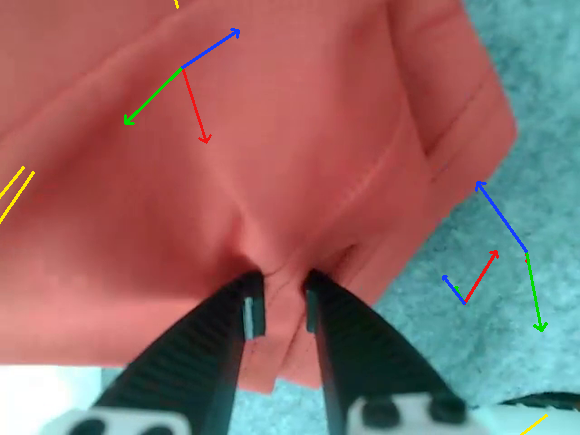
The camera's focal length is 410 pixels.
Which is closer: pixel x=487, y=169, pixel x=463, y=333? Pixel x=487, y=169
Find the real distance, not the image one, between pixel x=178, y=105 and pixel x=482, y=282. 10.7 cm
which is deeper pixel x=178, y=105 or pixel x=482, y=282 Pixel x=482, y=282
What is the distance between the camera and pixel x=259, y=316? 11.5 cm
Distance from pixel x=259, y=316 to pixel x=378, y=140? 5.8 cm
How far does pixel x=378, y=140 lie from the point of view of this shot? 10.5 cm
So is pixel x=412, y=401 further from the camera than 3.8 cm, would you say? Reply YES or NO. YES
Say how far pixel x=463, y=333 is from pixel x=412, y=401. 7.6 cm
